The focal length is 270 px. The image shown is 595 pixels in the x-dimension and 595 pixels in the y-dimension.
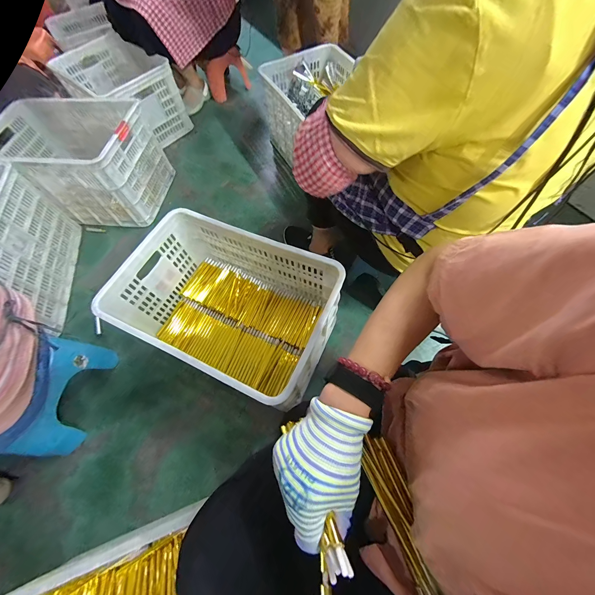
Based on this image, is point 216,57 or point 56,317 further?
point 216,57

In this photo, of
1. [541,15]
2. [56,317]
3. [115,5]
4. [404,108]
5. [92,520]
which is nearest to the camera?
[541,15]

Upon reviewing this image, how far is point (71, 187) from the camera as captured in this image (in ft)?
3.167

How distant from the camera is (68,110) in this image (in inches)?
40.41

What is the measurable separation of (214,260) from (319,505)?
818mm

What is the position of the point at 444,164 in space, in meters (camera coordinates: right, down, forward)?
(0.207, -0.187, 0.375)

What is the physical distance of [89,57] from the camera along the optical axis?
1.330 m

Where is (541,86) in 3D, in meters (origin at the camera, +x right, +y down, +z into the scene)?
(0.249, -0.215, 0.273)

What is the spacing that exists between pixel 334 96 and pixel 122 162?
90.5 centimetres

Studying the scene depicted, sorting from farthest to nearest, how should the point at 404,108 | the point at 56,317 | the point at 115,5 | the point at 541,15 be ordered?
the point at 115,5 → the point at 56,317 → the point at 404,108 → the point at 541,15

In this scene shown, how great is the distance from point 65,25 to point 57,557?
2.478 metres

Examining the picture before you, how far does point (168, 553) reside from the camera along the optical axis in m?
0.606

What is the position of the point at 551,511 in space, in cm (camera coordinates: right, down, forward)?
(14.8, 12.4, 15.5)

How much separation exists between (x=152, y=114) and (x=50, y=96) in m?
0.352

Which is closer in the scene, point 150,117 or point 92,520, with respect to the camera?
point 92,520

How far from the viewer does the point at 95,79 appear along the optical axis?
137.6 cm

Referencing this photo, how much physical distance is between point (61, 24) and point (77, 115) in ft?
3.619

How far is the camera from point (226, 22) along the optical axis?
126.5 centimetres

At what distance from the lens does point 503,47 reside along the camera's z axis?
0.262m

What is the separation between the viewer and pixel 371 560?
348 mm

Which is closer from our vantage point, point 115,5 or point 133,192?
point 133,192

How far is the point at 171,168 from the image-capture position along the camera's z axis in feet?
4.076

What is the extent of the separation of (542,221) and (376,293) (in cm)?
45.8
